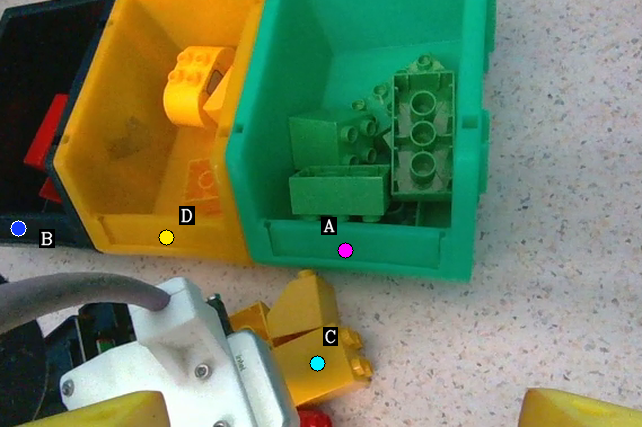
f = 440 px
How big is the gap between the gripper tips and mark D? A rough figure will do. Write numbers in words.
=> Two hundred ten millimetres.
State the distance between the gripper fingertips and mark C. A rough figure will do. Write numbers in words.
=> One hundred thirty-one millimetres.
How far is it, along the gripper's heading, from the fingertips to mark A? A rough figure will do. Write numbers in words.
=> One hundred thirty-seven millimetres.
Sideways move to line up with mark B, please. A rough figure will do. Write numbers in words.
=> Left: two hundred thirty-five millimetres.
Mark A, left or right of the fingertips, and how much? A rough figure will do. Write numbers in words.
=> Right: three millimetres.
